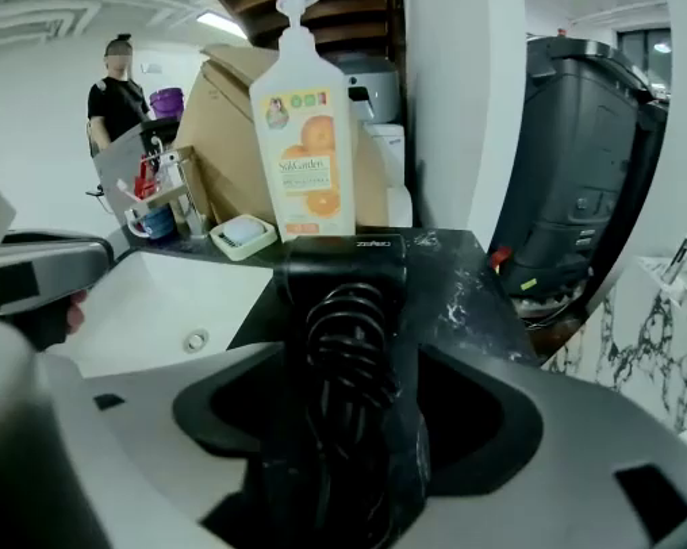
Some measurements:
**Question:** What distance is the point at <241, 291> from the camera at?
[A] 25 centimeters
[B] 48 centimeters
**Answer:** [A] 25 centimeters

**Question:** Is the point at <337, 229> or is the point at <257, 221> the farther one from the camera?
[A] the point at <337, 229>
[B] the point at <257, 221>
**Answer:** [B] the point at <257, 221>

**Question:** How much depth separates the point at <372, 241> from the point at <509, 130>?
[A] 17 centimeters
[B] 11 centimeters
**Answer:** [A] 17 centimeters

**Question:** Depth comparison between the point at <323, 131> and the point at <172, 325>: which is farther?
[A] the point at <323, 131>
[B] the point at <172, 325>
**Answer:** [B] the point at <172, 325>

